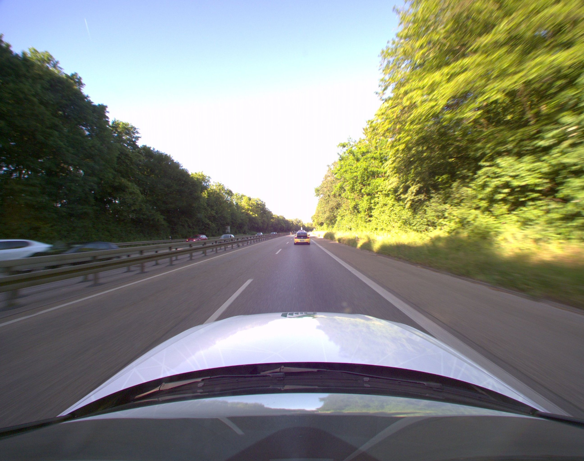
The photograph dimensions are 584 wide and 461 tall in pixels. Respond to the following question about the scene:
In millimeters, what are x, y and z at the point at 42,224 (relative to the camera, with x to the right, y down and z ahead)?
(-23789, -446, 20501)

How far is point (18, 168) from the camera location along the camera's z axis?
2094 centimetres

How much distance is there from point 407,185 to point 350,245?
7.43 meters

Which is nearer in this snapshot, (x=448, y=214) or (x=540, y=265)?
(x=540, y=265)

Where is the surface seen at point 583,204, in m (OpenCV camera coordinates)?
(8.01, -0.67, 6.08)

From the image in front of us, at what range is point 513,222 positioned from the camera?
30.1 ft

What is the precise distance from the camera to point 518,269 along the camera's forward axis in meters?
5.40

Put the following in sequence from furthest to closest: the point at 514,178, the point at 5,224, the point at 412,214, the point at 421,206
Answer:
1. the point at 5,224
2. the point at 412,214
3. the point at 421,206
4. the point at 514,178

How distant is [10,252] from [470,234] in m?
22.4

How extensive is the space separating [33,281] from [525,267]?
37.6 ft

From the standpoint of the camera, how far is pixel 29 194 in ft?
60.2

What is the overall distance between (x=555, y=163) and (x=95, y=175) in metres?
34.6

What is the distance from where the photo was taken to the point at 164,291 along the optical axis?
572 cm

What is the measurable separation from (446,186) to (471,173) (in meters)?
4.61

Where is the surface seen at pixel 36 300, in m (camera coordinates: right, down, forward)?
(-6.57, 1.78, 5.53)

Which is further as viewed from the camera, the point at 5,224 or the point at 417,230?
the point at 5,224

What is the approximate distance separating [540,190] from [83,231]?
3650cm

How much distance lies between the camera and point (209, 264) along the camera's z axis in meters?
10.5

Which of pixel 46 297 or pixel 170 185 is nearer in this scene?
pixel 46 297

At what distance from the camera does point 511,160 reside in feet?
27.3

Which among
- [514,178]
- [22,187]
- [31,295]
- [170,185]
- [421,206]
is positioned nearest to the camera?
[31,295]

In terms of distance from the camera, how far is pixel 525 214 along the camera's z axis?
8350 millimetres

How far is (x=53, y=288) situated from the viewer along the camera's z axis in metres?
7.53
